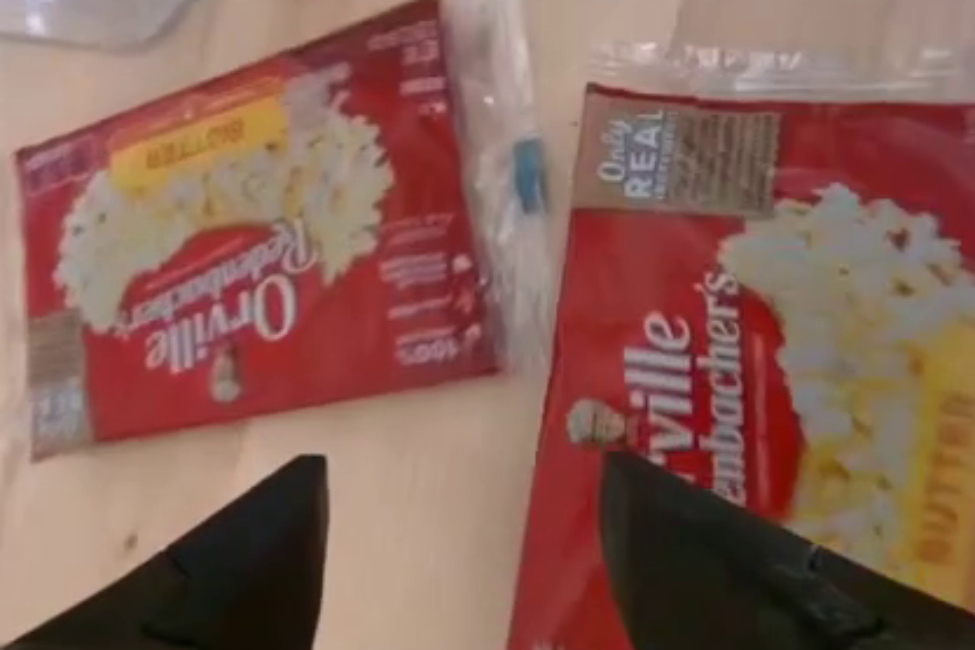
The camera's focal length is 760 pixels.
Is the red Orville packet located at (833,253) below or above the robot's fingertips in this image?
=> Above.
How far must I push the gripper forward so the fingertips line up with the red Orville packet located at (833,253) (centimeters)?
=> 5.9 cm.
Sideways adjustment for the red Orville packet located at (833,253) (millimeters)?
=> 79 mm right.
